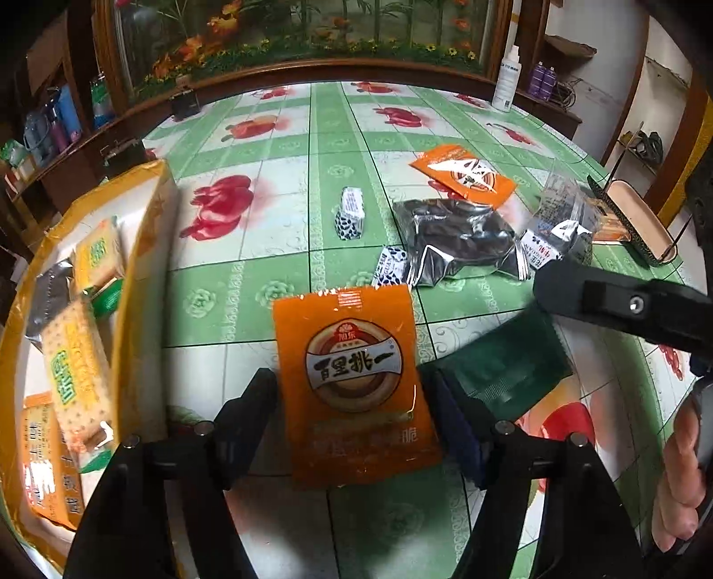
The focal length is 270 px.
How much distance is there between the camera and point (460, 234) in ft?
0.495

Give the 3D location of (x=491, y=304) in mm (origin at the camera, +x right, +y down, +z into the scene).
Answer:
(84, 3, 153)

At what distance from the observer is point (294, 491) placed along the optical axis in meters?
0.096

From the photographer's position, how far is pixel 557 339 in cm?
13.5

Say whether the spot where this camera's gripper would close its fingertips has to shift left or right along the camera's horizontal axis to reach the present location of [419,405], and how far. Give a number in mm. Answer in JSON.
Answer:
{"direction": "right", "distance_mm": 26}

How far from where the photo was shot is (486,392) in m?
0.118

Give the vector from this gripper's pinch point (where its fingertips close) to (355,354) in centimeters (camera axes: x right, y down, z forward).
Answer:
(0.1, -1.4, -2.8)

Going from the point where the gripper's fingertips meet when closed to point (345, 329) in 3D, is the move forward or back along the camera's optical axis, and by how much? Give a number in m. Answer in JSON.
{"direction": "back", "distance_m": 0.027}

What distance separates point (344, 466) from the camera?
0.097 meters

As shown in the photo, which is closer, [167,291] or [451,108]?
[167,291]

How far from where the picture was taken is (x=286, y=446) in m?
0.107

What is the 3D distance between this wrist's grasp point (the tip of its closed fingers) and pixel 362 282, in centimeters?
5.3

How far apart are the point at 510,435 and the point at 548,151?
0.485m

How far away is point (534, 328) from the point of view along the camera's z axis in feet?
0.450

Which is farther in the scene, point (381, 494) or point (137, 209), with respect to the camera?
point (137, 209)

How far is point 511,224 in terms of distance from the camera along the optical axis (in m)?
0.198

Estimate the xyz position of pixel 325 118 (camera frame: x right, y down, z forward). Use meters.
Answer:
(-0.039, -0.245, 0.311)

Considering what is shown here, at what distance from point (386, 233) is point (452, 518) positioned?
174 mm

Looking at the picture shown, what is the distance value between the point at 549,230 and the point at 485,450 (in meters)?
0.174

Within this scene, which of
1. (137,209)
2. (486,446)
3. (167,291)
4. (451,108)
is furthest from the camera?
(451,108)

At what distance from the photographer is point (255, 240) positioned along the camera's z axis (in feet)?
0.578

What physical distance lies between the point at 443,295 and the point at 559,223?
11.5 centimetres

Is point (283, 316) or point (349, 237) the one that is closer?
point (283, 316)

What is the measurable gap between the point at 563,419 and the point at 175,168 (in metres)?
0.422

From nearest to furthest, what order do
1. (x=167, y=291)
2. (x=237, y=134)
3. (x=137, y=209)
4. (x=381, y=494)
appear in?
1. (x=381, y=494)
2. (x=167, y=291)
3. (x=137, y=209)
4. (x=237, y=134)

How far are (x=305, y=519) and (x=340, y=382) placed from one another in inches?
2.62

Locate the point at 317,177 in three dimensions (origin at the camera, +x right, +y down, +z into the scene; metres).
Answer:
(-0.033, -0.107, 0.220)
